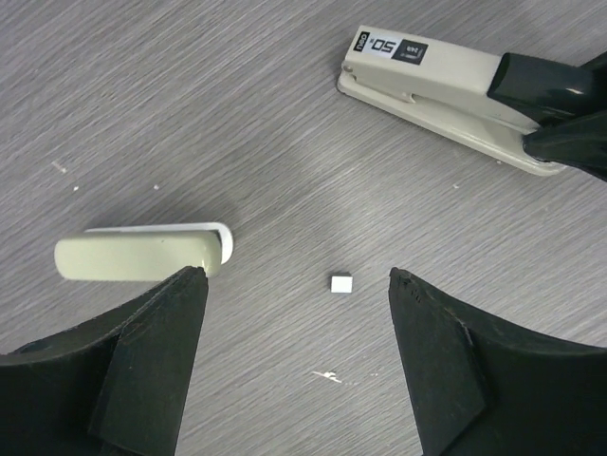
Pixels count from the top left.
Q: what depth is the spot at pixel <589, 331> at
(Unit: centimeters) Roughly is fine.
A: 28cm
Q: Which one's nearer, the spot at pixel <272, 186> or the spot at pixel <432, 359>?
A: the spot at pixel <432, 359>
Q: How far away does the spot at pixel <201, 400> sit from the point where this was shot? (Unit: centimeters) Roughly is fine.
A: 28cm
